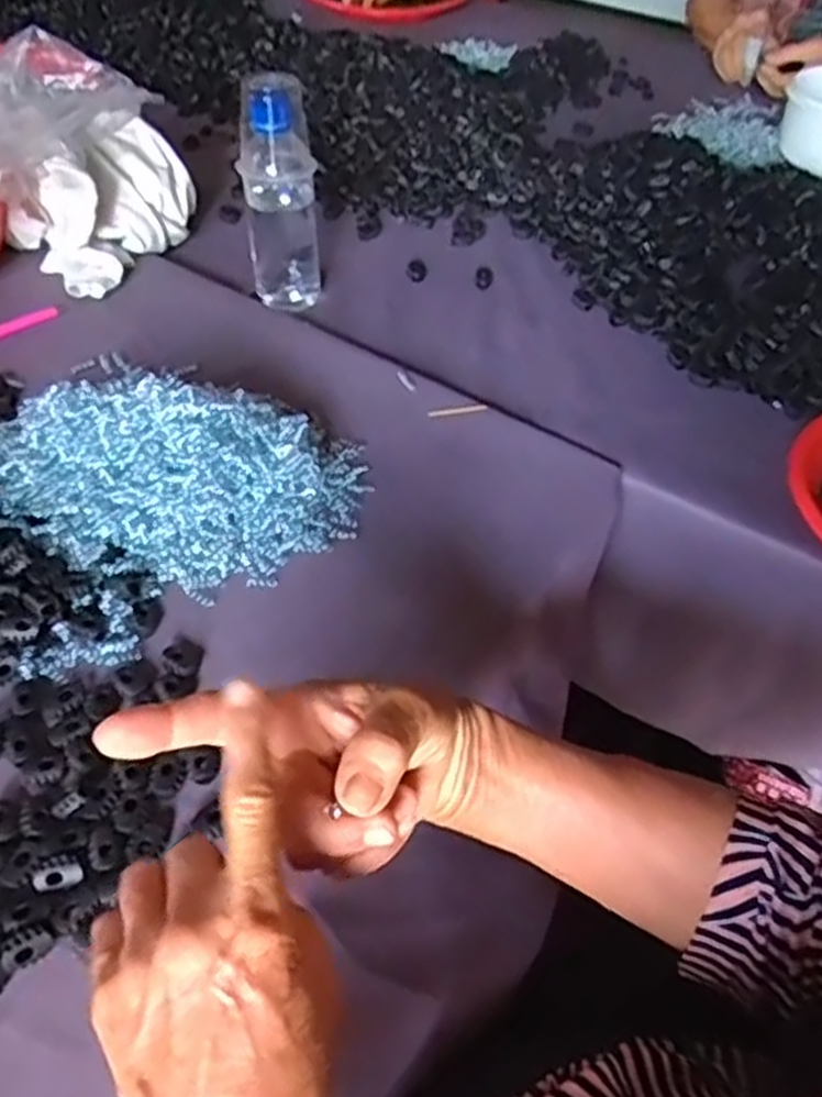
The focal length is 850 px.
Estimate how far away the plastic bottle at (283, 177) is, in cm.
70.7
